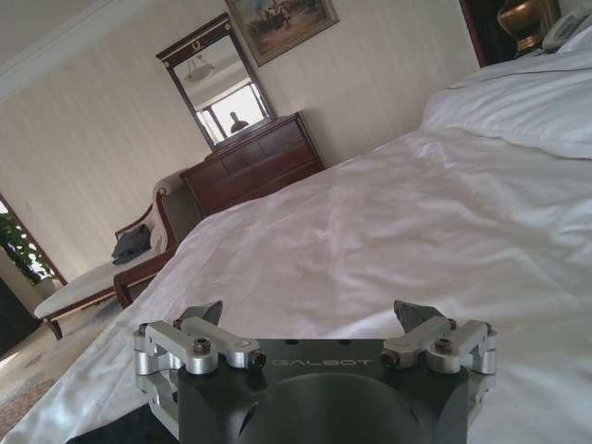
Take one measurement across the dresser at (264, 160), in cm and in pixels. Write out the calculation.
Physical size ≈ 112.7 cm
Edge pixels: (192, 194), (310, 139)
Apparent size = √((310 − 192)² + (194 − 139)²) = 130 px
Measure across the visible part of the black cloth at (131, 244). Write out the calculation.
Physical size ≈ 39.4 cm
Edge pixels: (112, 254), (150, 235)
Apparent size = √((150 − 112)² + (254 − 235)²) = 42 px
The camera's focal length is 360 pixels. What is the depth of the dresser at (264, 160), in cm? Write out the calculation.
Distance from the camera = focal length × physical size ÷ apparent size = 360 × 112.7 ÷ 130 = 312.1 cm
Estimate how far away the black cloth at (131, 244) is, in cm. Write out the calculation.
Distance from the camera = focal length × physical size ÷ apparent size = 360 × 39.4 ÷ 42 = 337.7 cm
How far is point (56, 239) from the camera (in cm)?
395.4
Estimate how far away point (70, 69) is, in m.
3.377
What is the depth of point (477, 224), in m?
0.565
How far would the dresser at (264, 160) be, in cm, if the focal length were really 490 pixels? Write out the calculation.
Distance from the camera = focal length × physical size ÷ apparent size = 490 × 112.7 ÷ 130 = 424.8 cm
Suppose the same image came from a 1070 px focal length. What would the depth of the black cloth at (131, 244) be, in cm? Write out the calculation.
Distance from the camera = focal length × physical size ÷ apparent size = 1070 × 39.4 ÷ 42 = 1003.8 cm
